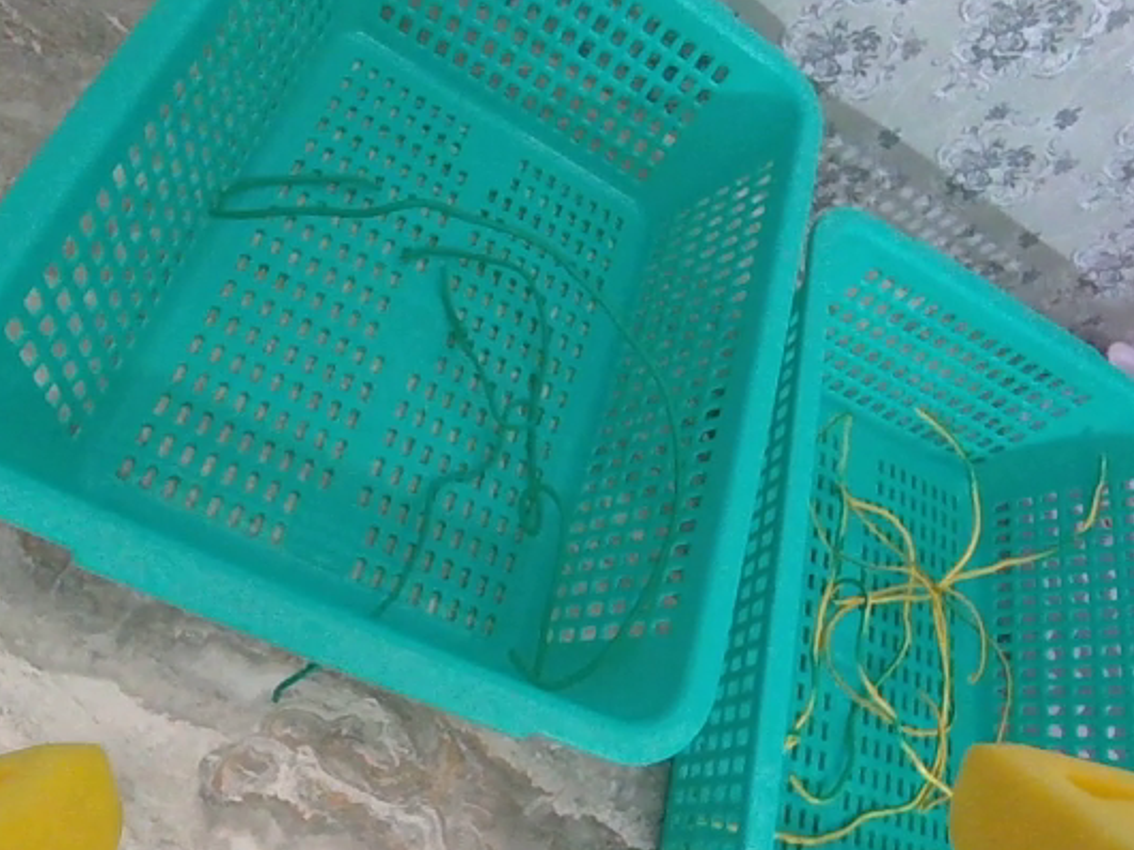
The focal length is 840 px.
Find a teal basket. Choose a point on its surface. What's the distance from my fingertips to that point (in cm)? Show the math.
Where the fingertips would meet: at (532, 792), depth ≈ 9.3 cm
Teal basket: at (242, 406), depth ≈ 35.4 cm
Ahead = object depth − fingertip depth = 35.4 − 9.3 = 26.1 cm
Right of the fingertips ≈ -11.9 cm
Down from the fingertips ≈ -6.5 cm
Total distance = √(ahead² + right² + down²) = √(26.1² + (-11.9)² + (-6.5)²) = 29.4 cm
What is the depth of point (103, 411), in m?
0.320
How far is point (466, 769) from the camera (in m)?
0.350
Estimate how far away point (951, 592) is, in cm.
45.8
